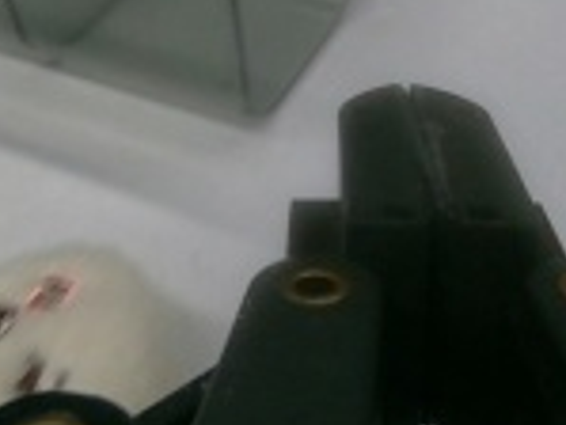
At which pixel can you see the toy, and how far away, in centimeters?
(9, 343), 12.1 centimeters

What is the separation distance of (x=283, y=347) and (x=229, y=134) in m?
0.128

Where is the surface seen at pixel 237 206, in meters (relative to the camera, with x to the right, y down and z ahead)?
(-0.009, -0.002, 0.177)

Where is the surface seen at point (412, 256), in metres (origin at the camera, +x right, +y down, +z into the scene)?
(0.013, 0.004, 0.081)

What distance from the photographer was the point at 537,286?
0.236ft

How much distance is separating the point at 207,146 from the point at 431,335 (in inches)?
4.52

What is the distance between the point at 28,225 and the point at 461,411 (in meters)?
0.119

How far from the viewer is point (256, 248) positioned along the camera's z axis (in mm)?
169

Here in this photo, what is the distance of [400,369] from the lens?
0.082 m

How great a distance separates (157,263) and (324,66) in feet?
0.223

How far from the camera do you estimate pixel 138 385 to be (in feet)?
0.389

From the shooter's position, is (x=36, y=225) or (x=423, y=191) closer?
(x=423, y=191)

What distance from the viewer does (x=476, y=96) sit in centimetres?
19.3

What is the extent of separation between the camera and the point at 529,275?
0.243 feet

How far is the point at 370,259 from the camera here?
0.081 meters

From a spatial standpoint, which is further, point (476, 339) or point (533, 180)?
point (533, 180)

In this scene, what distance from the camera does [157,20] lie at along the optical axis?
0.572 feet

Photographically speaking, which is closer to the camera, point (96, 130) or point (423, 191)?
point (423, 191)
